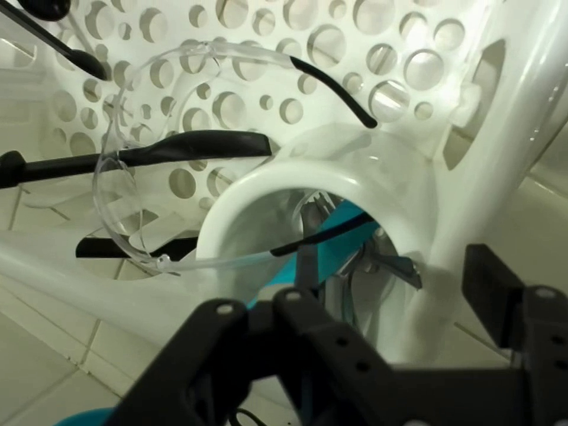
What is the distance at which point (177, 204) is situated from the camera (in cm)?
33.9

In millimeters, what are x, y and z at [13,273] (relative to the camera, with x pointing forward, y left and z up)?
(263, 156, -35)

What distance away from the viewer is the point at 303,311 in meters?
0.114

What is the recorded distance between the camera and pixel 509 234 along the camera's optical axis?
0.876 ft

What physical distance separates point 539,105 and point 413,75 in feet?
0.368

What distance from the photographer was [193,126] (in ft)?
1.038

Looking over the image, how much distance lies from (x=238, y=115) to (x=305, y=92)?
0.167 feet

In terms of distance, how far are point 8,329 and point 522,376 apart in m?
0.473

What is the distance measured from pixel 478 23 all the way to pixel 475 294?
0.552ft

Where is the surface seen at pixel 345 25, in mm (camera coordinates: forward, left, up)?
(265, -38, 115)

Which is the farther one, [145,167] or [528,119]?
[145,167]

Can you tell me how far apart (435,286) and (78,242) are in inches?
8.46

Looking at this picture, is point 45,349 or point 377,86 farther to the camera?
point 45,349

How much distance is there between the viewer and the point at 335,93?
0.907 ft

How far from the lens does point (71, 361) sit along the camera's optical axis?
43.4cm

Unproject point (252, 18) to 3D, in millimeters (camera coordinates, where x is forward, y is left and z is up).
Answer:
(283, 20, 126)

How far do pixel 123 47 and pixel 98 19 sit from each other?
2.7 centimetres

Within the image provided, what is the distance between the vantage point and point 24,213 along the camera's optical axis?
15.78 inches

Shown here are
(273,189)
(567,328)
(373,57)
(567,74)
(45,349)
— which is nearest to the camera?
(567,328)

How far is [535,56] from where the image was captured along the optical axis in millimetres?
154

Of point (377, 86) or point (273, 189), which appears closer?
point (273, 189)

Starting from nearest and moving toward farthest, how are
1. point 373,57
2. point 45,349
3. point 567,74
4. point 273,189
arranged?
1. point 567,74
2. point 273,189
3. point 373,57
4. point 45,349

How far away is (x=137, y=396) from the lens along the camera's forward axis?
8.8cm
